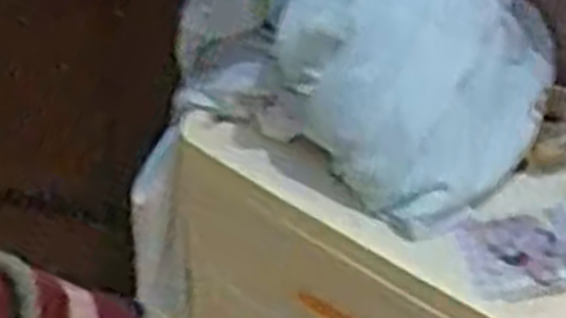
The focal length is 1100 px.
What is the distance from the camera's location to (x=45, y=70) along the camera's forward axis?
149.9cm

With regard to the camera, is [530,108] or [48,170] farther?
[48,170]

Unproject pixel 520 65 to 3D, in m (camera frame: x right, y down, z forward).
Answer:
(0.267, -0.104, 1.215)

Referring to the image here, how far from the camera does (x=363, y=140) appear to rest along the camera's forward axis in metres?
1.129

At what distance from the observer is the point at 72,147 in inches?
59.22

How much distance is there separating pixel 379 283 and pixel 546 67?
333 mm

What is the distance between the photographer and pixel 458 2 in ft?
3.854

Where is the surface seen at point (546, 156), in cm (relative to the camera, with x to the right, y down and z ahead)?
(28.8, -0.2, 118.4)

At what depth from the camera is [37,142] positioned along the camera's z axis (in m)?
1.521

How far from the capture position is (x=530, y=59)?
4.061 ft

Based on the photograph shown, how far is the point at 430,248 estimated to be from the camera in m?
1.112

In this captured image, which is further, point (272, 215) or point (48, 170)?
point (48, 170)

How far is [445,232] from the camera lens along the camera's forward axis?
1.119 m

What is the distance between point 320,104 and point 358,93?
0.181 feet

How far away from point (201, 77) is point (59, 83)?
29.3cm

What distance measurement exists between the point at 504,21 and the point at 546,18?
0.210 ft

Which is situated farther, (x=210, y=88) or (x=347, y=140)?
(x=210, y=88)

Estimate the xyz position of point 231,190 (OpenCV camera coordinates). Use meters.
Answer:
(-0.056, 0.034, 1.237)

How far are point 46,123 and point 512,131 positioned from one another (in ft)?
2.144

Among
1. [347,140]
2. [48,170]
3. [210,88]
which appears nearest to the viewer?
[347,140]

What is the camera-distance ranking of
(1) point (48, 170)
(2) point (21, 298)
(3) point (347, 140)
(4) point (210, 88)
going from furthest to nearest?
(1) point (48, 170) → (4) point (210, 88) → (3) point (347, 140) → (2) point (21, 298)

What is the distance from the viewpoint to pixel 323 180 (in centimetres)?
119.7

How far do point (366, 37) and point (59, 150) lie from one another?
55.7 centimetres
